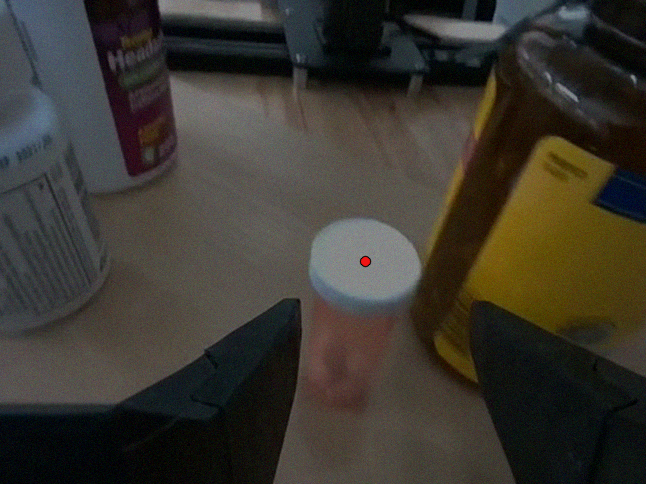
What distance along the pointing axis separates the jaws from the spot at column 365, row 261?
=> 5 millimetres or so.
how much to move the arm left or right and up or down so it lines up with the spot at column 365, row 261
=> I'd say 7 millimetres to the left and 14 millimetres up.
